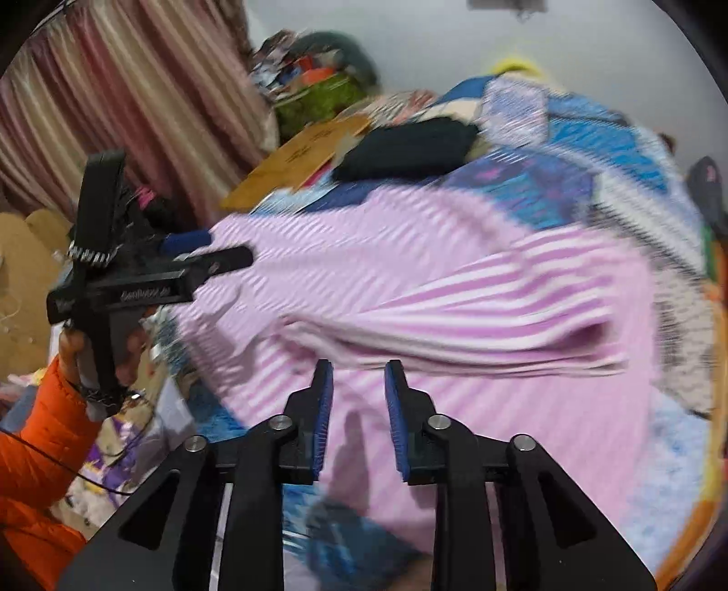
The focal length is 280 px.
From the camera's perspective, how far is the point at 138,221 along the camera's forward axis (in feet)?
3.058

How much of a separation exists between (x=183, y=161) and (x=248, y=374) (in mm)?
1616

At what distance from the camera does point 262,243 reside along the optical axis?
1.157ft

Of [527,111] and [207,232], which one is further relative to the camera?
[527,111]

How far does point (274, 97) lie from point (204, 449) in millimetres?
1958

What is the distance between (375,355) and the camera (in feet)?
0.556

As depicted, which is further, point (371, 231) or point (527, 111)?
point (527, 111)

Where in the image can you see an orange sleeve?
(41, 437)

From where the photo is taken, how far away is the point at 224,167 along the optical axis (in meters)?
1.435

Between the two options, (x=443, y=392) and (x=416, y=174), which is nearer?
(x=443, y=392)

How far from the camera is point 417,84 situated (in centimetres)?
129.4

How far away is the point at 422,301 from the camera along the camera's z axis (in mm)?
177

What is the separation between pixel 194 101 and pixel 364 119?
48.52 inches

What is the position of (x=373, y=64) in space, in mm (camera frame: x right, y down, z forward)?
(111, -1467, 1277)

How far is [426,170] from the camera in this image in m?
0.383

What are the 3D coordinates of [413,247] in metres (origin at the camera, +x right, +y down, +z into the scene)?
(0.049, -0.046, 0.236)

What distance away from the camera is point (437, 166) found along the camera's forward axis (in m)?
0.370

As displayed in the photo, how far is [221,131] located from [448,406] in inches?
73.60
